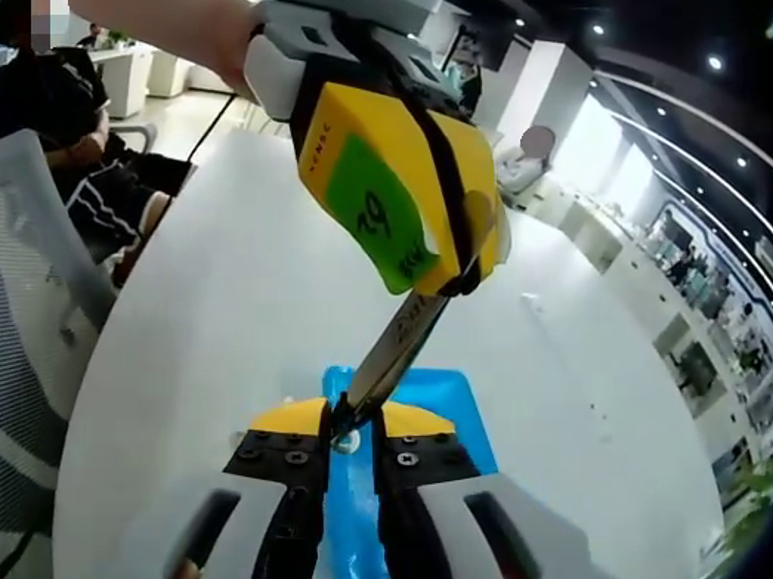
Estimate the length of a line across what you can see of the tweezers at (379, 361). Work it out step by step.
Physical size ≈ 1.2 cm
Endpoints: (366, 353), (402, 377)
Apparent size = sqrt((402 - 366)^2 + (377 - 353)^2) = 43 px
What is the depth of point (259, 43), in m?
0.071
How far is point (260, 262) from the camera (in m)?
0.340
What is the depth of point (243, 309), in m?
0.279
